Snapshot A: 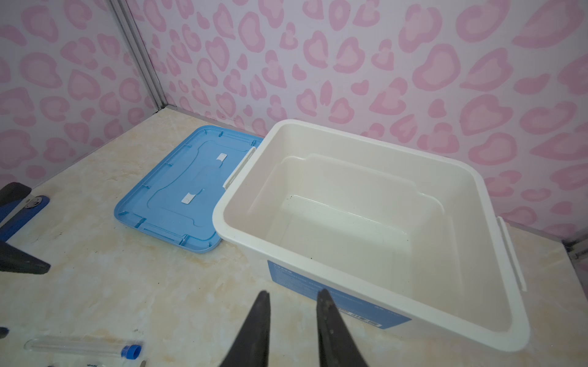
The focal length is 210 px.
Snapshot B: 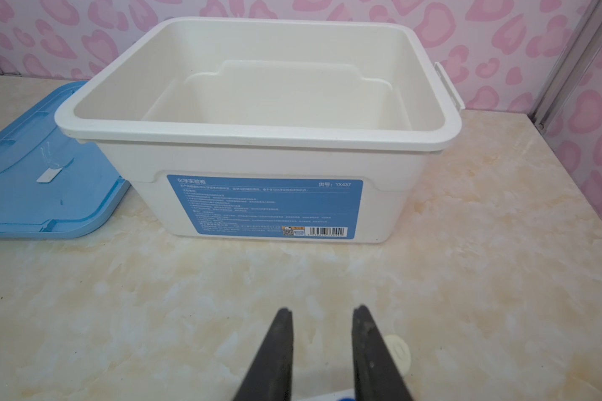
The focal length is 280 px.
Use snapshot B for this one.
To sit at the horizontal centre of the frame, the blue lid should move right.
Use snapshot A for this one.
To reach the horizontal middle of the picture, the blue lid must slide right.
